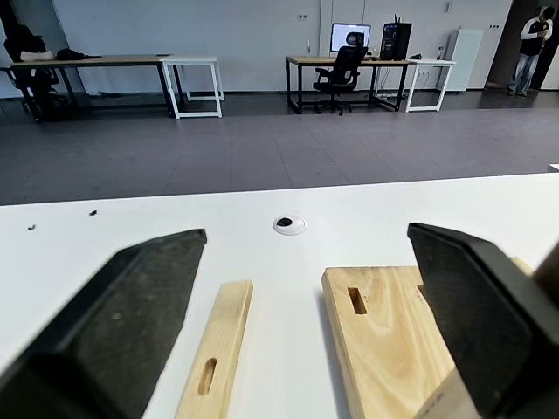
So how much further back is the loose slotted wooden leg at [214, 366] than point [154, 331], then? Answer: 0.176 m
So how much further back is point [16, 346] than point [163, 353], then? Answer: 0.203 m
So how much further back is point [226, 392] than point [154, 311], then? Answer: 0.153 m
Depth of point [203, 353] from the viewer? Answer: 0.243 m
